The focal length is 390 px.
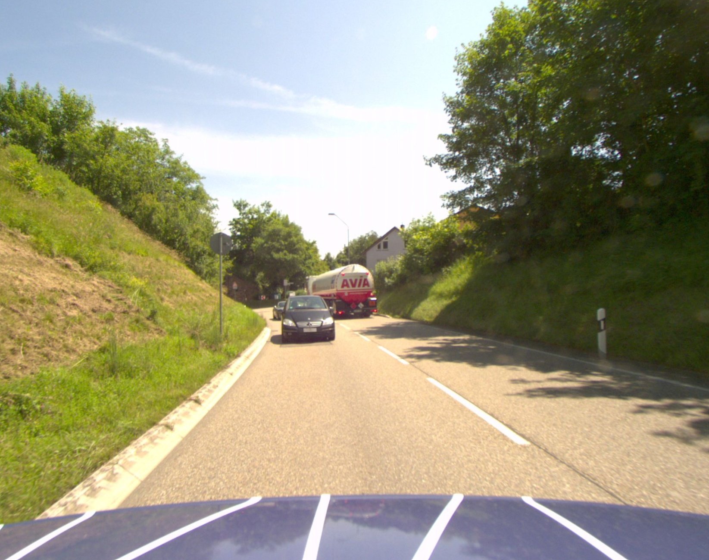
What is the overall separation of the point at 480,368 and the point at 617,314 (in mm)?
4383

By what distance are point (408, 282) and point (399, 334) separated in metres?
14.2

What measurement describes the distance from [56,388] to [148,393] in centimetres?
122

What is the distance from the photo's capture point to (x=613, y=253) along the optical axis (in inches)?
508

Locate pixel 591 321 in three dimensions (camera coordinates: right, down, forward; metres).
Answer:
(6.13, 1.11, 10.72)

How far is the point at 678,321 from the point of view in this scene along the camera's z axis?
863 cm

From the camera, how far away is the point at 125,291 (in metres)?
9.19

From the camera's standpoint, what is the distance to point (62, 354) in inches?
216

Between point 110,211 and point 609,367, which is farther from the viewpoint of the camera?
point 110,211

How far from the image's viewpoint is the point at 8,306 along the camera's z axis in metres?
5.72

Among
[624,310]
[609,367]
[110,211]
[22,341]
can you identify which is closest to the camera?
[22,341]

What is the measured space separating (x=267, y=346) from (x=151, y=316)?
4428 millimetres

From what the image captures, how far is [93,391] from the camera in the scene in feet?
16.8

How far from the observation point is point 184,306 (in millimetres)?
11886

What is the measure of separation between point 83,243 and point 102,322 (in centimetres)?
370

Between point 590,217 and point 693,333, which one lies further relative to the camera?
point 590,217

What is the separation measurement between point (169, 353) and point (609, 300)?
437 inches

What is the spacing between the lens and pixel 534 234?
17.5 metres

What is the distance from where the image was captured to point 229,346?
10221 mm

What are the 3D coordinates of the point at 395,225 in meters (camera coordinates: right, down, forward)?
(6.06, -8.48, 63.54)

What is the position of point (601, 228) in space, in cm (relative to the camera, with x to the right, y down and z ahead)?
(849, -172, 1448)

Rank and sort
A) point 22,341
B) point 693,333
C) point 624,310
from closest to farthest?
point 22,341, point 693,333, point 624,310

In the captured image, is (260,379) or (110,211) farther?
(110,211)
